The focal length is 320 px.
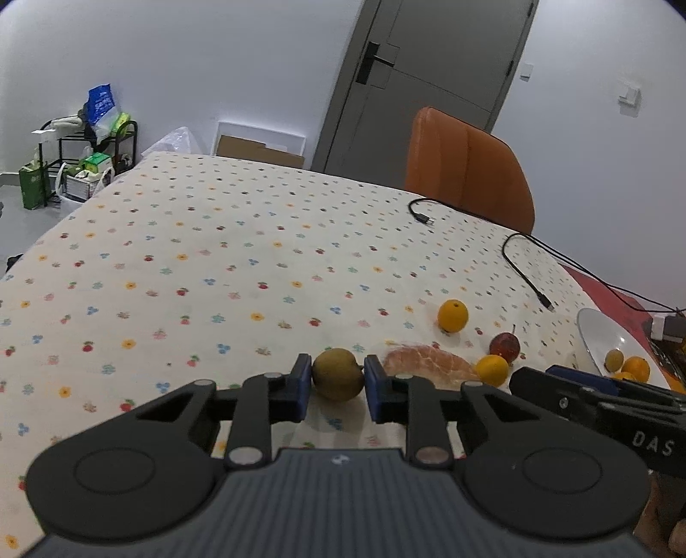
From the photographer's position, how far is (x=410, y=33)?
117.9 cm

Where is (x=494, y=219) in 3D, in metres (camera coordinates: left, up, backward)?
(-0.389, 0.169, -0.724)

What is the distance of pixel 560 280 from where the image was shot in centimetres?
44.2

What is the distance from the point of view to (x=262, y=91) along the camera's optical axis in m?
1.322

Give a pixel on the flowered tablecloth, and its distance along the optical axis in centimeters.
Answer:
(214, 266), 21.9 centimeters

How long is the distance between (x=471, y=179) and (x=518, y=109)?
1.097 meters

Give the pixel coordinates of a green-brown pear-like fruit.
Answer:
(338, 373)

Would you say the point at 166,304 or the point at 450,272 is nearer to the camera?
the point at 166,304

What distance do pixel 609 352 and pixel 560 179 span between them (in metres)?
1.110

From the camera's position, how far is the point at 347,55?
124.6 centimetres

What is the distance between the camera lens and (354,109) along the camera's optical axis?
142.0cm

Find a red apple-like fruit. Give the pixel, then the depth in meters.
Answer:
(504, 347), 0.222 meters

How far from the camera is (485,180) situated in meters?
0.684

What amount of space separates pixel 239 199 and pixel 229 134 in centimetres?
136.3

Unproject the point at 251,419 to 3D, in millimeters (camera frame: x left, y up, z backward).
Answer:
(23, -34, -75)

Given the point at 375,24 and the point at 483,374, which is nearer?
the point at 483,374

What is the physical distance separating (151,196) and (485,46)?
1794 mm

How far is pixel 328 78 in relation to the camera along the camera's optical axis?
1.317 m

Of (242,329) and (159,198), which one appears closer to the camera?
(242,329)

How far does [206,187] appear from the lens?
31.6cm

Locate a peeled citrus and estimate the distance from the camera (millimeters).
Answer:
[428,365], 179 millimeters
